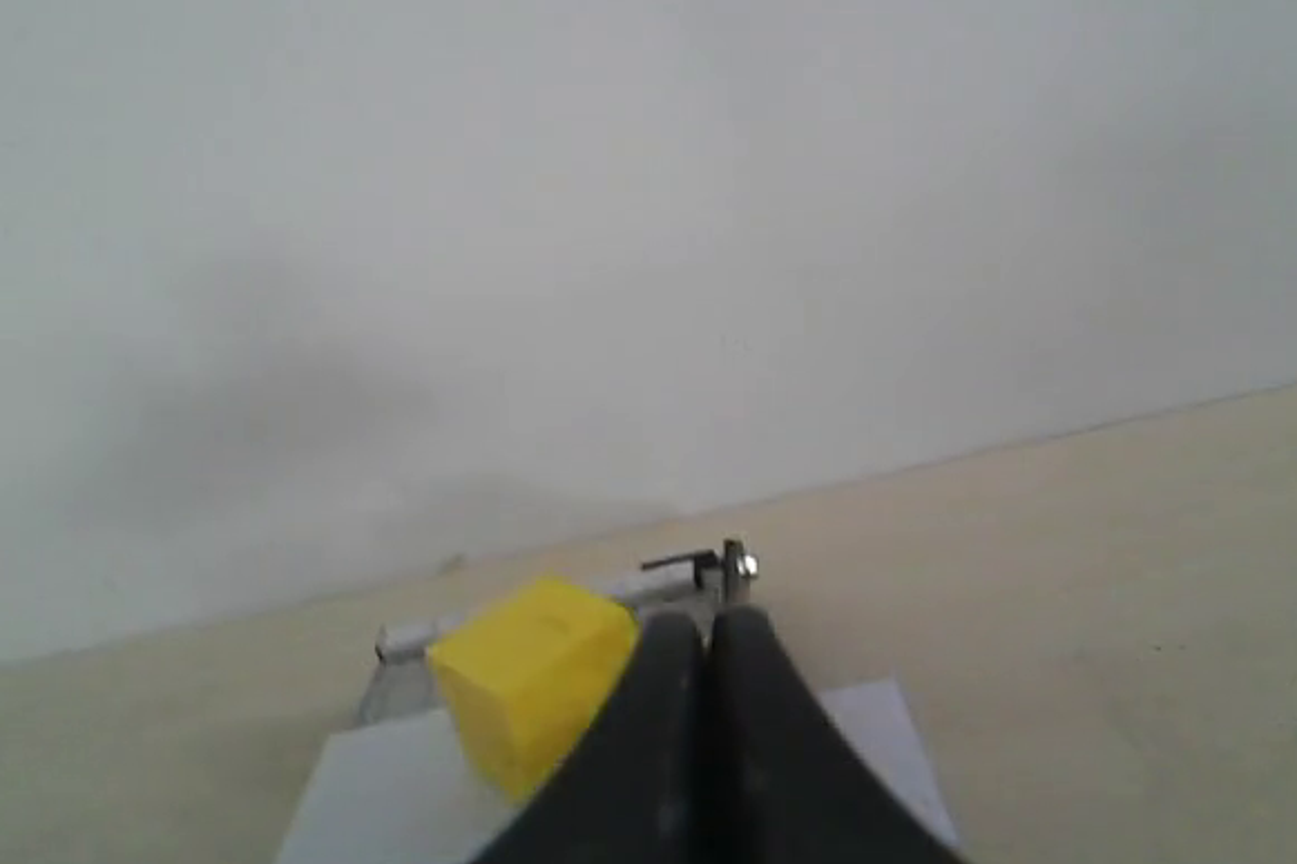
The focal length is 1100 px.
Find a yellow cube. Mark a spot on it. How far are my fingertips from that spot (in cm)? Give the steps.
Where the fingertips would meet: pixel (705, 689), depth ≈ 12.0 cm
Yellow cube: pixel (527, 670), depth ≈ 39.9 cm
Ahead = object depth - fingertip depth = 39.9 - 12.0 = 27.9 cm
Right of the fingertips ≈ -6.6 cm
Down from the fingertips ≈ 6.7 cm
Distance = √(ahead² + right² + down²) = √(27.9² + (-6.6)² + 6.7²) = 29.4 cm
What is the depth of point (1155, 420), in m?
0.668
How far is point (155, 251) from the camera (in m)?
0.622
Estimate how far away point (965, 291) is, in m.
0.636
